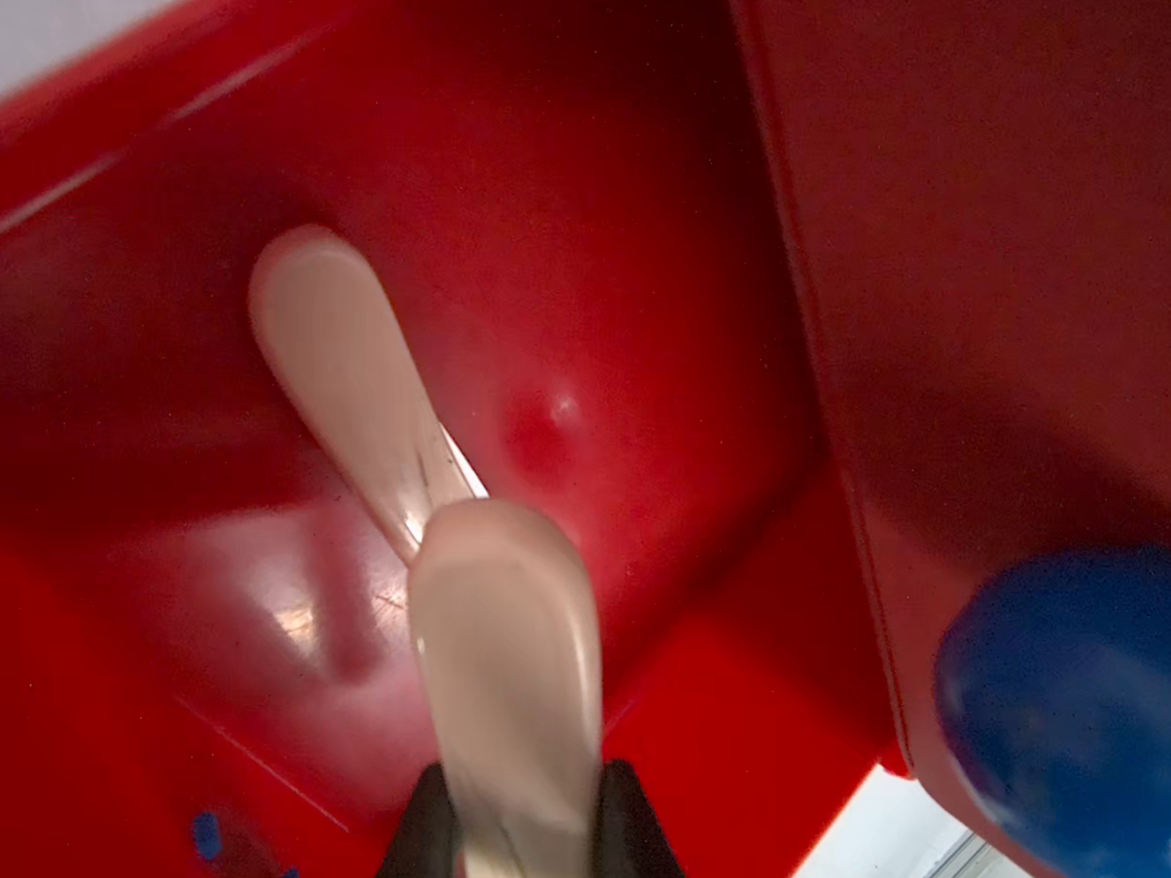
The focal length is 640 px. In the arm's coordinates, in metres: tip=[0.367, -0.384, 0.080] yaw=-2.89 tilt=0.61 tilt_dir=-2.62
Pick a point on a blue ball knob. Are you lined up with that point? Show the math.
Blue ball knob: at (1147, 732)
Going straight down, the gripper lands at: (499, 786)
Offset right in the picture: about 0.031 m
Offset up in the picture: about 0.035 m
Picture right, in the arm's axes = (cos(yaw), sin(yaw)) = (cos(-2.89), sin(-2.89)) = (-0.969, -0.249)
Picture up, in the arm's axes = (-sin(yaw), cos(yaw)) = (0.249, -0.969)
Move = offset right * picture right + offset up * picture up = 0.031 * (-0.969, -0.249) + 0.035 * (0.249, -0.969) = (-0.021, -0.042) m
New position = tip + move = (0.367, -0.384) + (-0.021, -0.042) = (0.346, -0.426) m
Distance to move = sqrt((-0.021)^2 + (-0.042)^2) = 0.047 m
Lined up (within 0.02 m)? 0.047 >= 0.02, so no
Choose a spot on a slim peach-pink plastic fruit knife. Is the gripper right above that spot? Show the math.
Slim peach-pink plastic fruit knife: at (503, 694)
Going straight down, the gripper lands at: (499, 786)
Offset right in the picture: about -0.004 m
Offset up in the picture: about 0.023 m
Picture right, in the arm's axes = (cos(yaw), sin(yaw)) = (cos(-2.89), sin(-2.89)) = (-0.969, -0.249)
Picture up, in the arm's axes = (-sin(yaw), cos(yaw)) = (0.249, -0.969)
Move = offset right * picture right + offset up * picture up = -0.004 * (-0.969, -0.249) + 0.023 * (0.249, -0.969) = (0.010, -0.021) m
New position = tip + move = (0.367, -0.384) + (0.010, -0.021) = (0.377, -0.405) m
Distance to move = sqrt(0.010^2 + (-0.021)^2) = 0.023 m
Lined up (within 0.02 m)? 0.023 >= 0.02, so no
